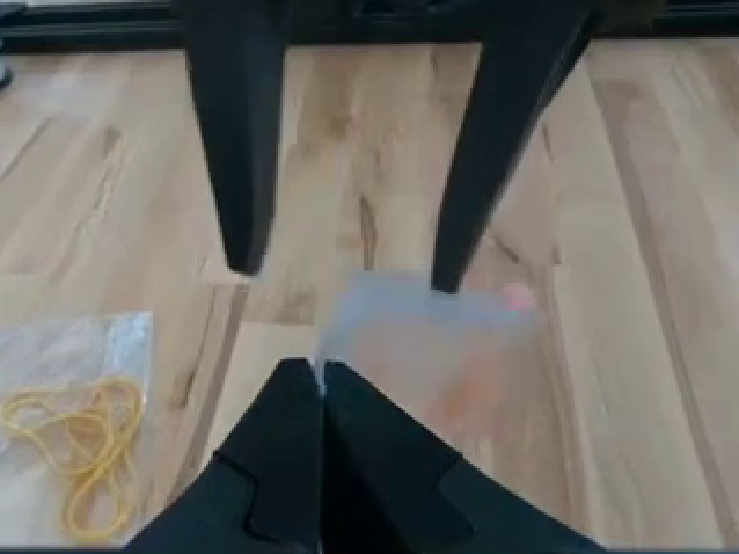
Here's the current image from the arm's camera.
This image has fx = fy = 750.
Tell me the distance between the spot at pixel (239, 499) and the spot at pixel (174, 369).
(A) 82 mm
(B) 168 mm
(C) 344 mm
(C) 344 mm
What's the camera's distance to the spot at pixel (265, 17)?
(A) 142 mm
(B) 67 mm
(A) 142 mm
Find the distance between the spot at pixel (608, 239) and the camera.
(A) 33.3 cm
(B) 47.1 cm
(B) 47.1 cm
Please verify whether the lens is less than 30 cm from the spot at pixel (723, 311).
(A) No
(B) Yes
(A) No
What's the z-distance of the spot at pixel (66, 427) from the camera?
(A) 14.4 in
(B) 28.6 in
(A) 14.4 in
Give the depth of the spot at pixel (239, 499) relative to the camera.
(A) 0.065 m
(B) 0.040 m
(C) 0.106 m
(A) 0.065 m
